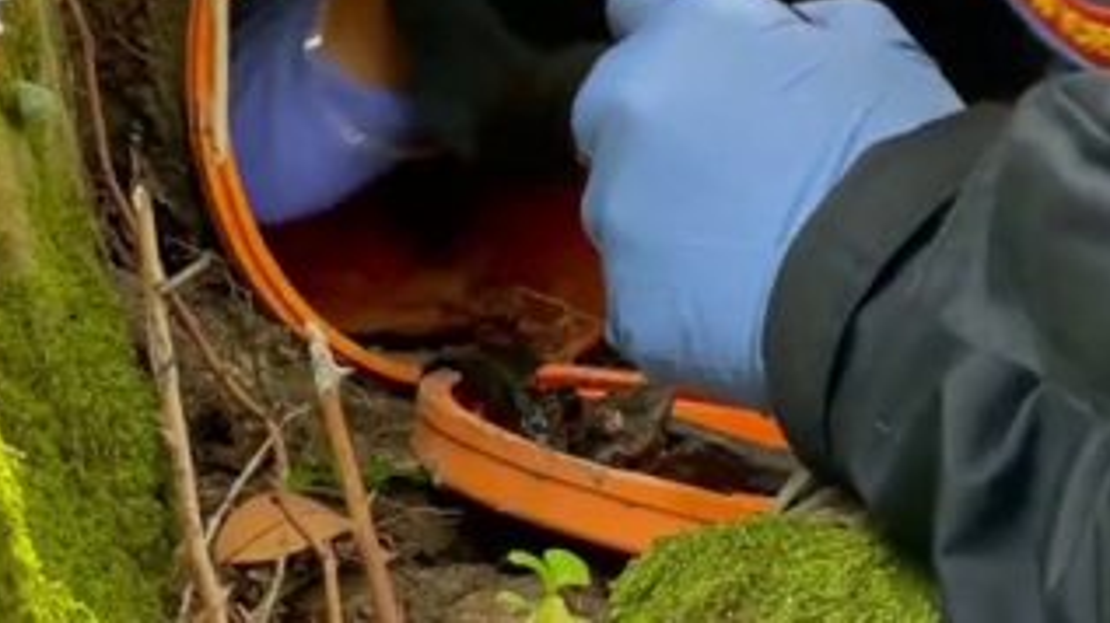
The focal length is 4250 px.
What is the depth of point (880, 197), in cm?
133.8
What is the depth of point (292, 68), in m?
1.861
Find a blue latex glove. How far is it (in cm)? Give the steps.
Location: (726, 152)
Opposite edges: (639, 365), (786, 5)
Span in pixels = sqrt((786 - 639)**2 + (365 - 5)**2) = 389 px
True span ~ 13.2 cm
Depth = focal length * true span / span in pixels = 4250 * 13.2 / 389 = 144.2 cm
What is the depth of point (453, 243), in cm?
193.6
